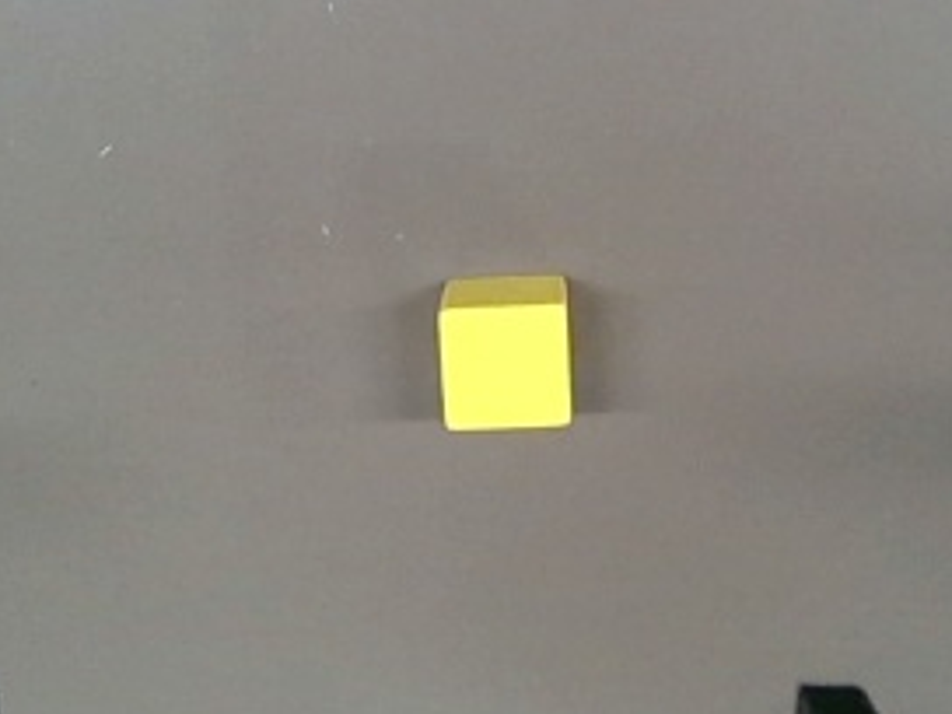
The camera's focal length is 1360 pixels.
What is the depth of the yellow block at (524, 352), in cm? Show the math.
True span ~ 5.2 cm
Opposite edges: (439, 357), (576, 350)
Span in pixels = sqrt((576 - 439)**2 + (357 - 350)**2) = 137 px
Distance = focal length * true span / span in pixels = 1360 * 5.2 / 137 = 51.6 cm
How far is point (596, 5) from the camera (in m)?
0.541
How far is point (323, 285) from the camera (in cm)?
56.7
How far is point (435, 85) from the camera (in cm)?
54.9
